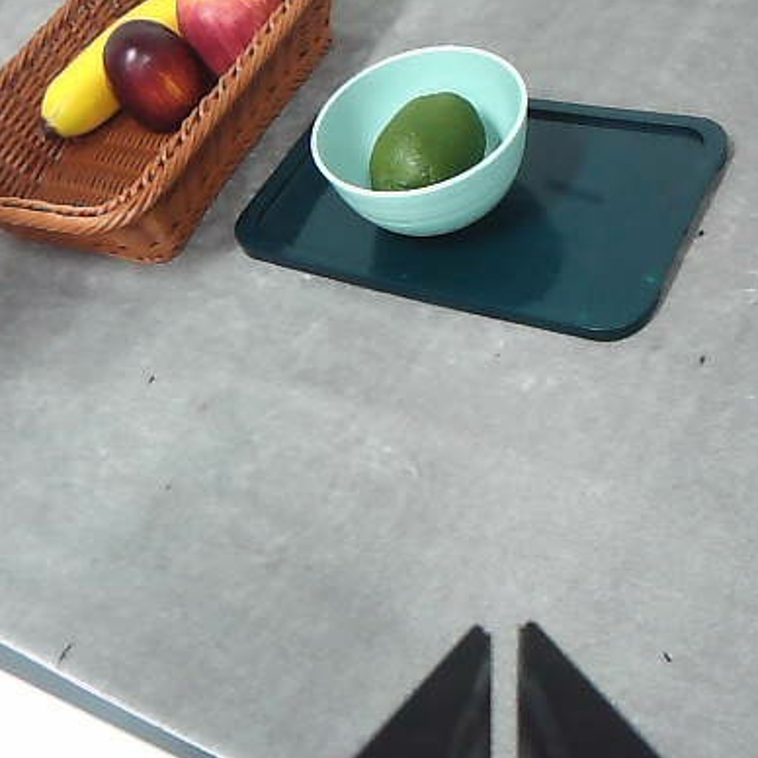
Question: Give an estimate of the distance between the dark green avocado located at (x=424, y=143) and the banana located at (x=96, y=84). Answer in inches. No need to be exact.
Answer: 10 inches

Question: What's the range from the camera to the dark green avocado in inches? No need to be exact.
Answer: 18 inches

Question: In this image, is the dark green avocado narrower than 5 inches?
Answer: Yes

